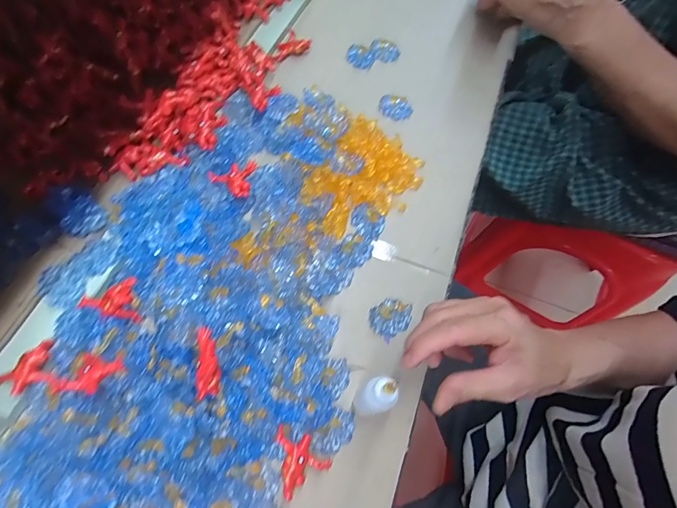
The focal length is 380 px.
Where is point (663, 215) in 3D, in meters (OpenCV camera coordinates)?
(0.451, -0.054, 0.526)

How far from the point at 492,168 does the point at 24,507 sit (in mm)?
618

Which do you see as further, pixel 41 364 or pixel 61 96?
pixel 61 96

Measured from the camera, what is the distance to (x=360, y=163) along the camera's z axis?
387mm

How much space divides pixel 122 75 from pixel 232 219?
0.669 ft

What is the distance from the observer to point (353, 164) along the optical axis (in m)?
0.384

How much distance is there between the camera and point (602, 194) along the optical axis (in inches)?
20.65

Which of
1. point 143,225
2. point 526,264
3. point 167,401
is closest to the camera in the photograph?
point 167,401

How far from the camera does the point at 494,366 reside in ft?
0.875

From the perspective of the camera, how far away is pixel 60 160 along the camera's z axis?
36.5cm

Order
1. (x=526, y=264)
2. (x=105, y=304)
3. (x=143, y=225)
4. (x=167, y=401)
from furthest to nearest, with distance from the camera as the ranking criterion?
(x=526, y=264), (x=143, y=225), (x=105, y=304), (x=167, y=401)

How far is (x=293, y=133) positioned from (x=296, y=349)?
0.228 metres

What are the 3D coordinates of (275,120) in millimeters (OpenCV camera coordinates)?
(-70, -147, 419)

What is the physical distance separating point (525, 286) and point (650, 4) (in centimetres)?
79.6

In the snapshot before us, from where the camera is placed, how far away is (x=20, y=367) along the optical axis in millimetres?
290

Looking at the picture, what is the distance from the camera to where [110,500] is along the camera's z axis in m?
0.258

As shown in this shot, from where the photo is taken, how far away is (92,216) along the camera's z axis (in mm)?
343

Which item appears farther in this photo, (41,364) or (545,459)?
(545,459)

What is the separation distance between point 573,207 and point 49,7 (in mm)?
691

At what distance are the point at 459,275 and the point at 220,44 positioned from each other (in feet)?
2.464

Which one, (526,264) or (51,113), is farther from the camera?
(526,264)

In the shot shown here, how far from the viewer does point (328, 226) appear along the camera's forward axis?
368 millimetres

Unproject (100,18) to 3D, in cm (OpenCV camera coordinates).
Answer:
(-23.9, -23.7, 38.0)
